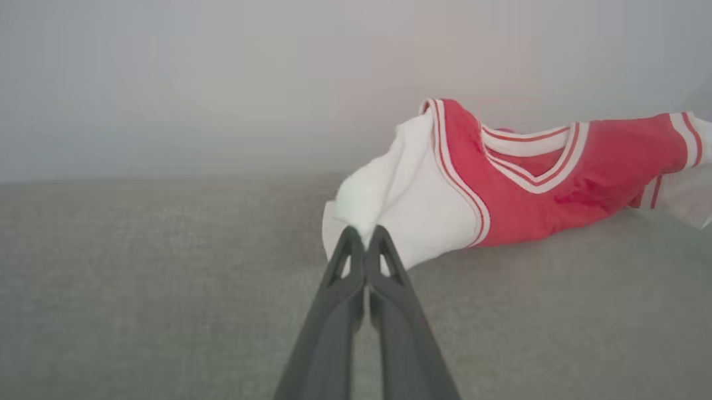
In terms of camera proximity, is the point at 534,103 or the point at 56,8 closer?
the point at 56,8

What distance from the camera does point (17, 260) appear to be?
212 mm

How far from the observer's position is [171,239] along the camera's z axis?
0.238 metres

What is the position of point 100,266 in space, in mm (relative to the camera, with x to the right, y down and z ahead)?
(-165, 43, 216)

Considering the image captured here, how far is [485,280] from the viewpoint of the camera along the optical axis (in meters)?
0.254

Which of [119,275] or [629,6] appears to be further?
[629,6]

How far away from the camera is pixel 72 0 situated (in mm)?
235

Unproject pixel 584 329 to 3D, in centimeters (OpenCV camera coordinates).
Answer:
(17.0, 9.6, 23.8)

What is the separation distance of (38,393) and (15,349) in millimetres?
31

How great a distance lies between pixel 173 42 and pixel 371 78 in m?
0.180

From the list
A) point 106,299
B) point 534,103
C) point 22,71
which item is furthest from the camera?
point 534,103

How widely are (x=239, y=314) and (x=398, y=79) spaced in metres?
0.262

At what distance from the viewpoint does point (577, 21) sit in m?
0.316

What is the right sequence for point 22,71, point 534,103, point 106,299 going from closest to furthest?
1. point 106,299
2. point 22,71
3. point 534,103

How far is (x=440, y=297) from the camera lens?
23.7 centimetres

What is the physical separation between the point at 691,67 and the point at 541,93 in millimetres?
225

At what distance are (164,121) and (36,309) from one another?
0.198 metres

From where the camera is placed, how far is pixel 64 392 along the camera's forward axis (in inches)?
6.63

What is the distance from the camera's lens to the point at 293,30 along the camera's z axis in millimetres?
279

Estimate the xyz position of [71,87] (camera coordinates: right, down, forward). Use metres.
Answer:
(-0.253, -0.100, 0.287)

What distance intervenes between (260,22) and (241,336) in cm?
24.1

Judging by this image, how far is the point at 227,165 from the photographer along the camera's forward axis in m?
0.387
